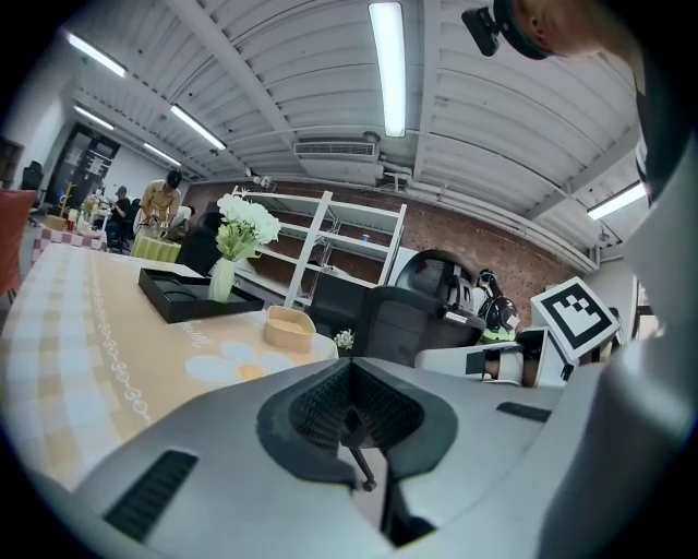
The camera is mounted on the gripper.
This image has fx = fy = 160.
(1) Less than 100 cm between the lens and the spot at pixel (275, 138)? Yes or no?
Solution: no
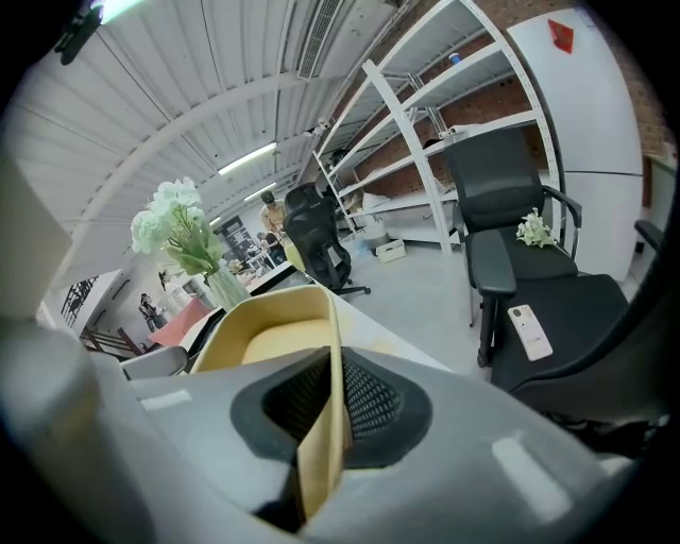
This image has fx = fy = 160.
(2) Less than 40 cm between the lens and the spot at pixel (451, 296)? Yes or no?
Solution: no
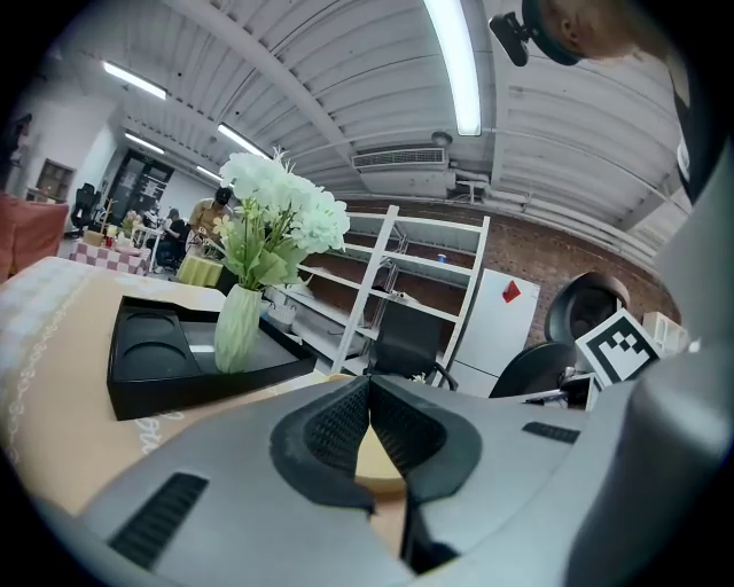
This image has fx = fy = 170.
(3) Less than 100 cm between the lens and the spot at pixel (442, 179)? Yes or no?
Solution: no
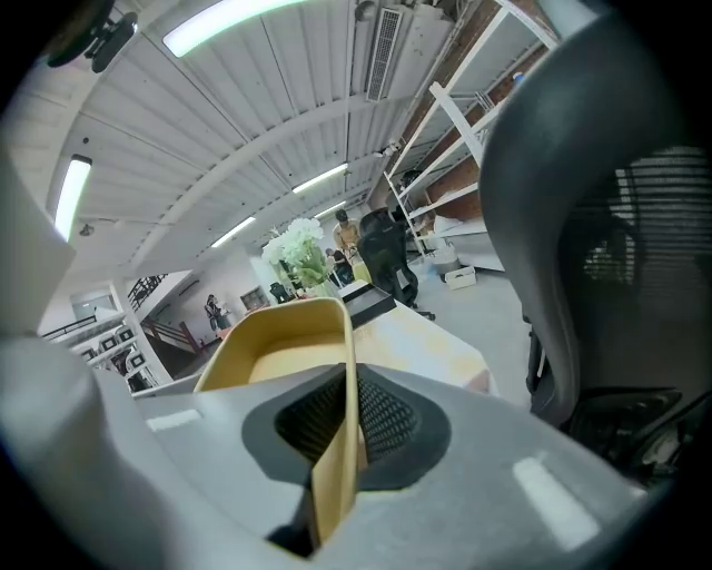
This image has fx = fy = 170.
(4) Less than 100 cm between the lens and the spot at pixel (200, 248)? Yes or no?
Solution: no
